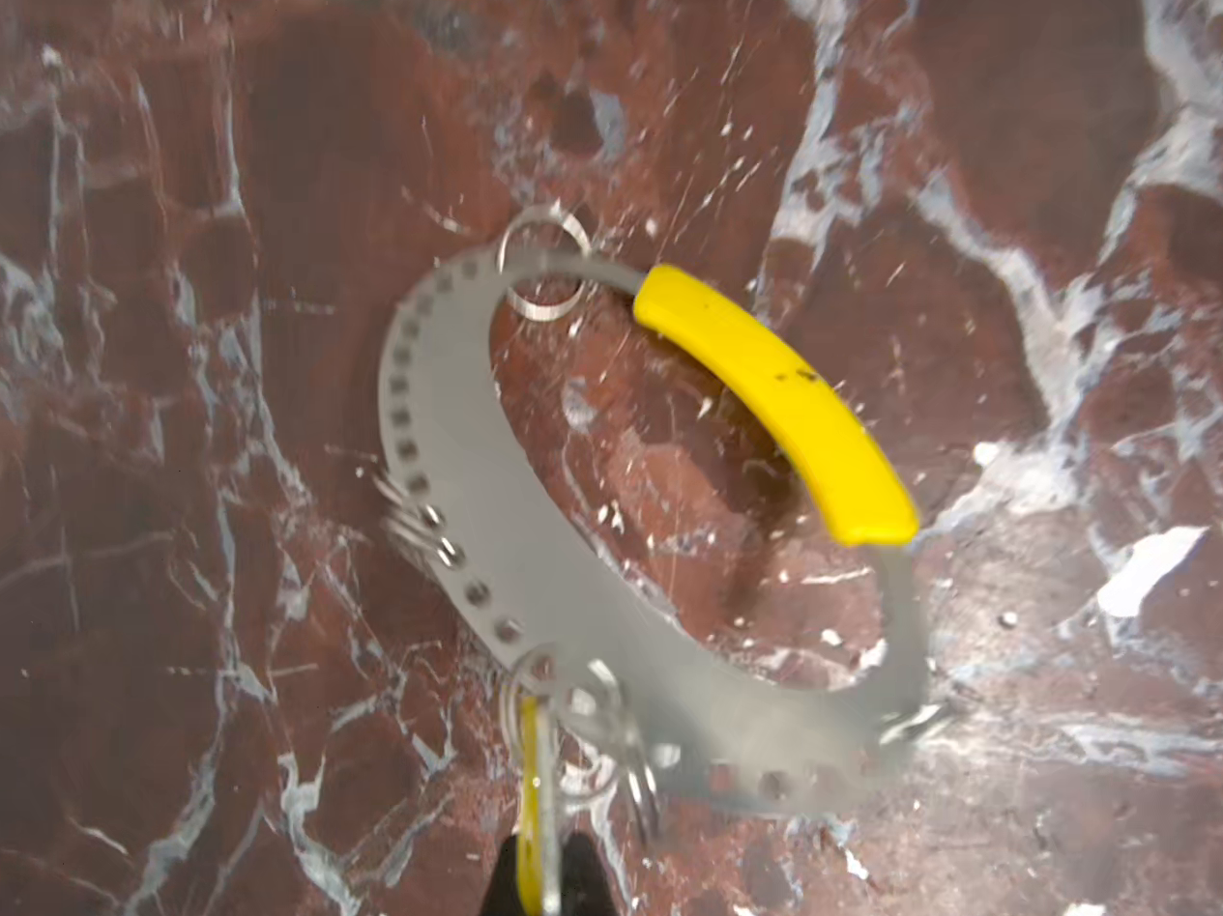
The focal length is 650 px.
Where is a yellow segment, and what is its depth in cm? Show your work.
Position in the image: (861, 500)
Opposite edges: (655, 267), (905, 543)
Span in pixels = √((905 − 655)² + (543 − 267)²) = 372 px
Real span ≈ 8.4 cm
Depth = focal length × real span ÷ span in pixels = 650 × 8.4 ÷ 372 = 14.7 cm
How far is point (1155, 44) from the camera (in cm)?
15.6
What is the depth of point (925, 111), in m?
0.161
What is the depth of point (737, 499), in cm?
16.1
